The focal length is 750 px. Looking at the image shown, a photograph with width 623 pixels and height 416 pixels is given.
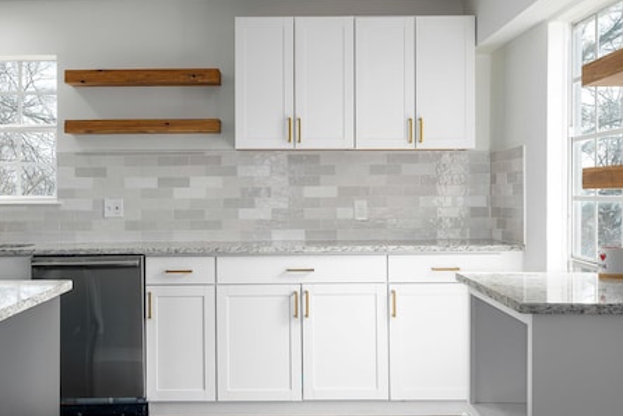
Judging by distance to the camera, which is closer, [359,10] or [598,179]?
[598,179]

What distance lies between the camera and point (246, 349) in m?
3.87

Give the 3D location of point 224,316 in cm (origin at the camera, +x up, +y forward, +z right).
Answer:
(-56, 387, -45)

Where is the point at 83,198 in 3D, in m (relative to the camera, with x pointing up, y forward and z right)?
(0.05, 4.41, -1.36)

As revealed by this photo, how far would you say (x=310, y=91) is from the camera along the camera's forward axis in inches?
163

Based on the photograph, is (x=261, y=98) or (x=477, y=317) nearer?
(x=477, y=317)

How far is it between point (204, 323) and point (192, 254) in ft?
1.18

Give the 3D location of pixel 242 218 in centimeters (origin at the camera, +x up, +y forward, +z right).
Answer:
(-6, 446, -41)

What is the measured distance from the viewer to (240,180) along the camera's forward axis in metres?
4.46

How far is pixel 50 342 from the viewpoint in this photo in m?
2.38

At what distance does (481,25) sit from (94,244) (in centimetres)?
246

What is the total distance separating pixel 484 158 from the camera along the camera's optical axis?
4557 mm

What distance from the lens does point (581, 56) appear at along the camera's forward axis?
3577 mm

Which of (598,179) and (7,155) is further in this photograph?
(7,155)

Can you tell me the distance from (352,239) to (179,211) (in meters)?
1.04

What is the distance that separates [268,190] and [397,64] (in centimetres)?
103

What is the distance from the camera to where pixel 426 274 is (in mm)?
3950

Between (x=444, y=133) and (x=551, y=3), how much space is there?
1.00 meters

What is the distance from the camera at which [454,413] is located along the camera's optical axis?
3.99 metres

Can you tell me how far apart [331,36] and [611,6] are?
145 cm

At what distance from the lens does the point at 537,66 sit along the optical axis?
387 cm
